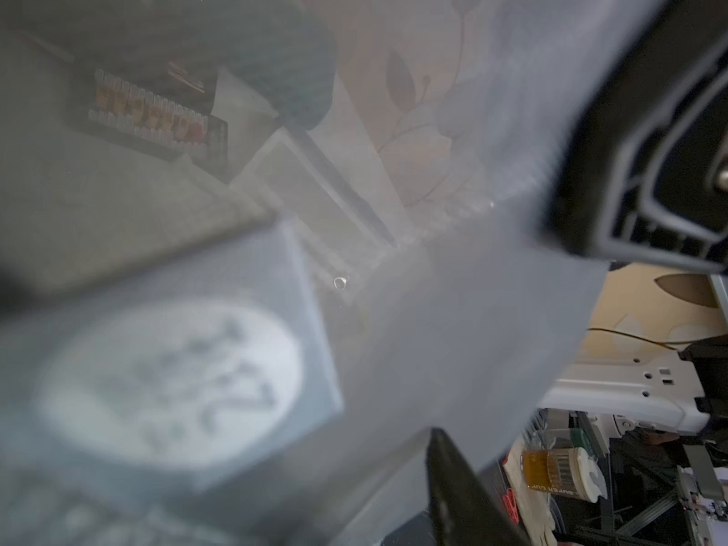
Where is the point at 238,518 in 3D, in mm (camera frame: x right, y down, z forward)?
(-26, 47, 61)

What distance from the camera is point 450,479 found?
73 mm

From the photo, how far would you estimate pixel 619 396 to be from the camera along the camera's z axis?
1.095ft

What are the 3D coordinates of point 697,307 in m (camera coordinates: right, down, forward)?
(0.550, 0.054, 0.520)

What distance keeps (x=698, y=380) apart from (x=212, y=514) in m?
0.42

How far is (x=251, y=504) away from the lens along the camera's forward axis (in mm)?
67

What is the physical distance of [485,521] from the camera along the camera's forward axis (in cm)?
6.2

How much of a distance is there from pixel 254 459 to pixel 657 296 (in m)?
0.71

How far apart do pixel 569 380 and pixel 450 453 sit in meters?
0.36

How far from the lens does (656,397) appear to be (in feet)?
1.04

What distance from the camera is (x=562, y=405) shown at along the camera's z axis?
1.238 feet

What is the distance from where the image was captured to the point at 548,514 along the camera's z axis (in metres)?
0.70

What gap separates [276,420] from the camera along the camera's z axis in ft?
0.24

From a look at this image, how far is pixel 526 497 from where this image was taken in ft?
2.15

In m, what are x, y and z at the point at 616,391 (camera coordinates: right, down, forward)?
(0.269, 0.118, 0.334)
